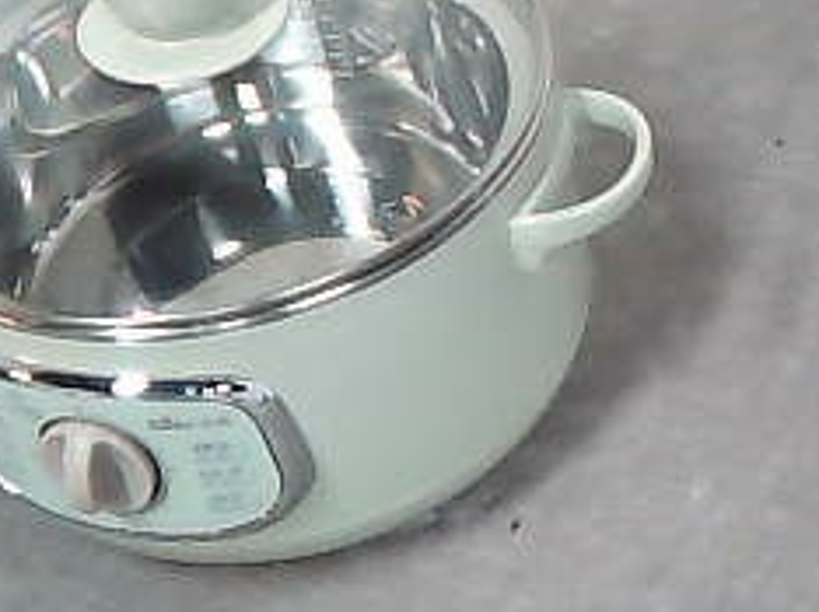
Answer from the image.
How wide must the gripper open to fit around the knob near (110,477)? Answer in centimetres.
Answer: about 3.5 centimetres
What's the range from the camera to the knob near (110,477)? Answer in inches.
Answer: about 19.6 inches
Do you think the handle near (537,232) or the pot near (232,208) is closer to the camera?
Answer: the handle
